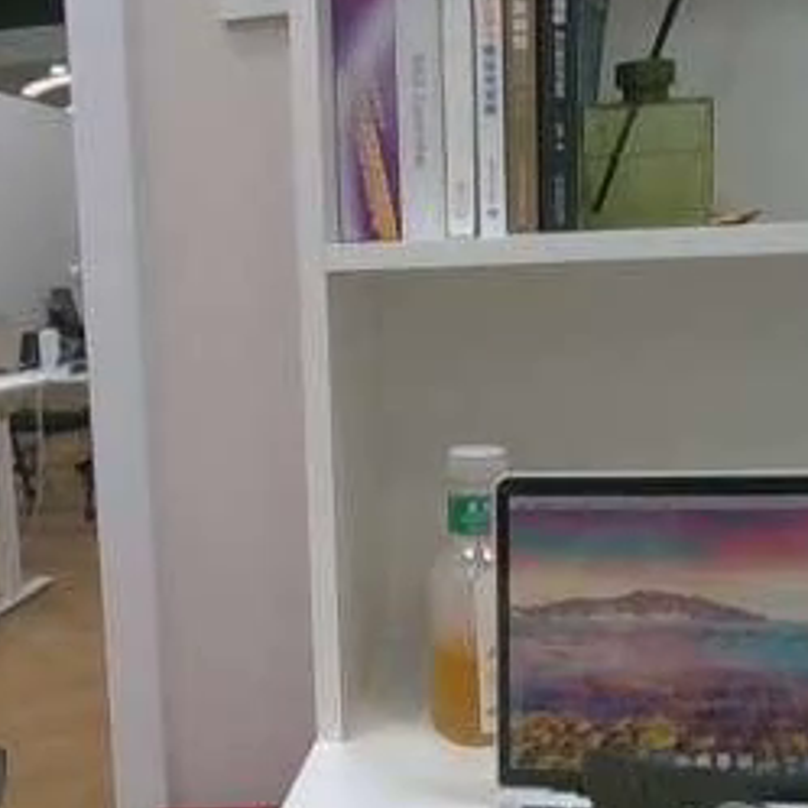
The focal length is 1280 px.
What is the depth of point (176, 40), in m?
1.084
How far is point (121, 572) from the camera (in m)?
1.166
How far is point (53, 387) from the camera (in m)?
4.348
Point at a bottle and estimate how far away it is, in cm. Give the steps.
Location: (462, 579)
Edge pixels: (461, 744), (469, 446)
Apparent span = √((469 − 461)² + (744 − 446)²) = 298 px
Physical span ≈ 20.6 cm
Distance from the camera = focal length × physical span / apparent span = 1280 × 20.6 / 298 = 88.5 cm
